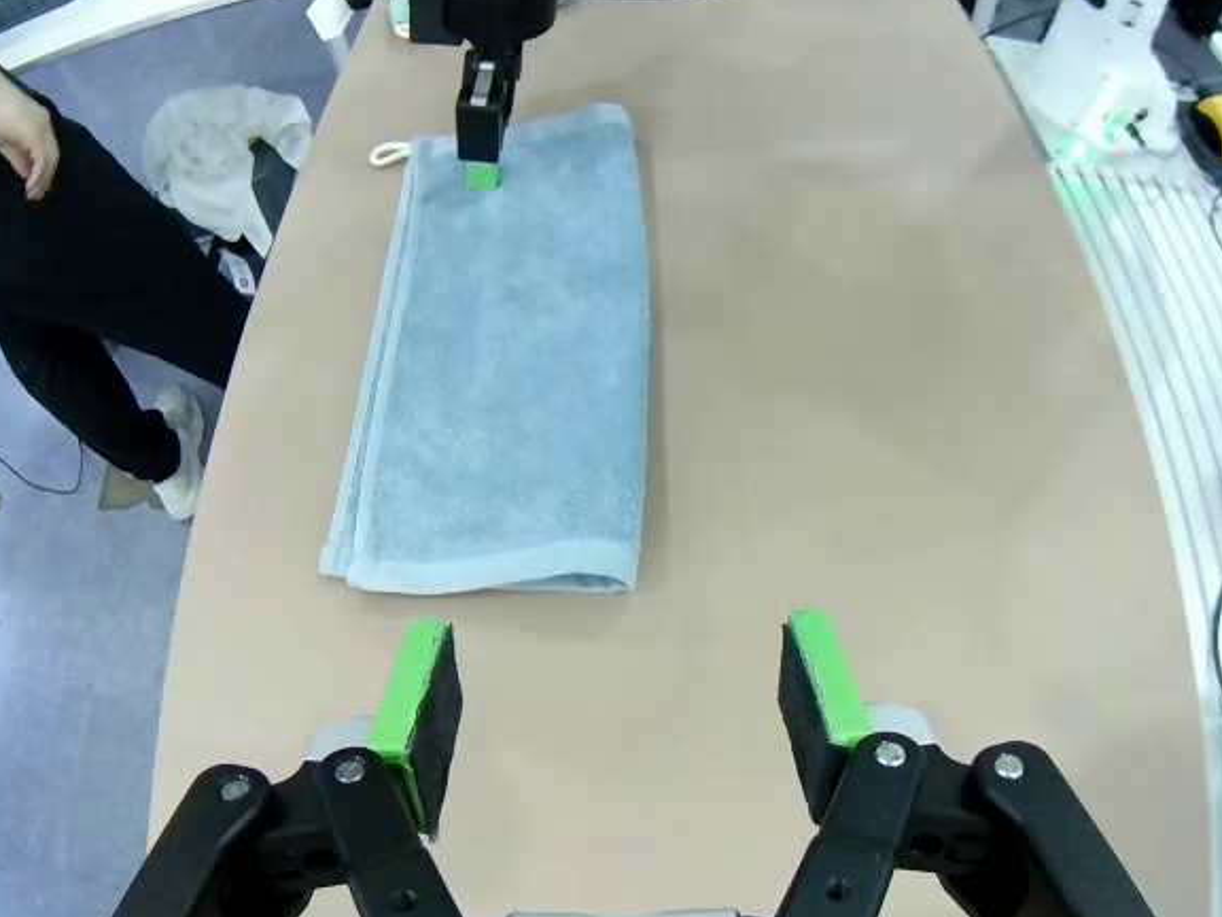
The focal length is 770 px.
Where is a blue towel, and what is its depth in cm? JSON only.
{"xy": [497, 451], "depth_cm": 43.1}
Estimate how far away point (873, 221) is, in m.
0.502
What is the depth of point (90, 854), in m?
1.085
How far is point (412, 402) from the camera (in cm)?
45.0
